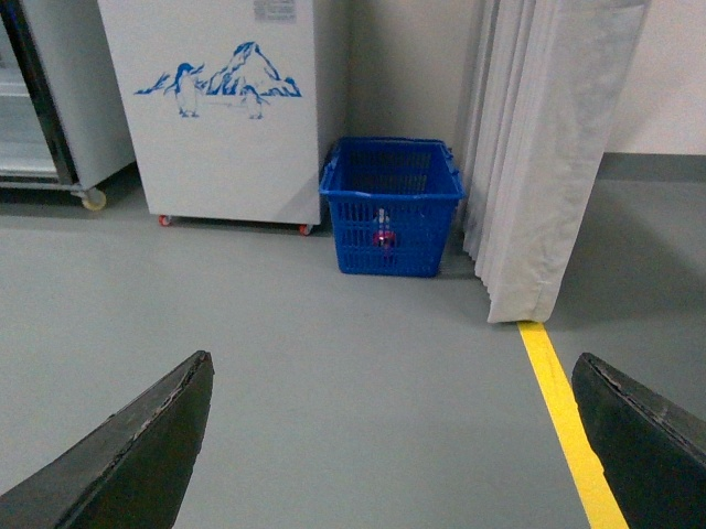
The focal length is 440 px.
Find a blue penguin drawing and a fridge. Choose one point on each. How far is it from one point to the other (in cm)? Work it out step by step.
Blue penguin drawing: pixel (184, 87), depth ≈ 104.1 cm
Fridge: pixel (232, 85), depth ≈ 101.8 cm
Offset in the image plane ≈ 12.0 cm
Depth offset = 104.1 - 101.8 = 2.3 cm
Straight-line distance = √(offset in the image plane² + depth offset²) = √(12.0² + 2.3²) = 12.2 cm
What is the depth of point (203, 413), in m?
0.094
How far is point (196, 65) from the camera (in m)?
1.004
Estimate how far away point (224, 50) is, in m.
0.971
